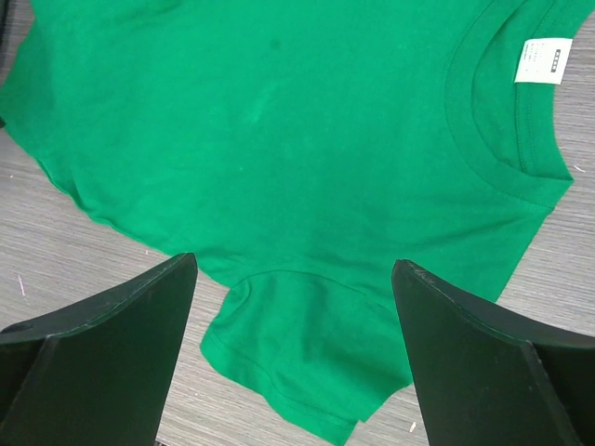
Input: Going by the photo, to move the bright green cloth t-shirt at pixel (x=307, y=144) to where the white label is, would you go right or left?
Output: right
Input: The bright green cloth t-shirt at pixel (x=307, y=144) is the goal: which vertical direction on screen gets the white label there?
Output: down
